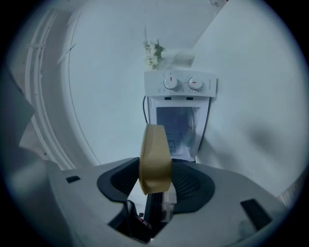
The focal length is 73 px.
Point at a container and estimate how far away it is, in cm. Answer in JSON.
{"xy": [155, 158], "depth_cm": 9.6}
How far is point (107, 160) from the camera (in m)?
1.12
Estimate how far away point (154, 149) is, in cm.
10.7
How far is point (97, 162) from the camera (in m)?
1.25
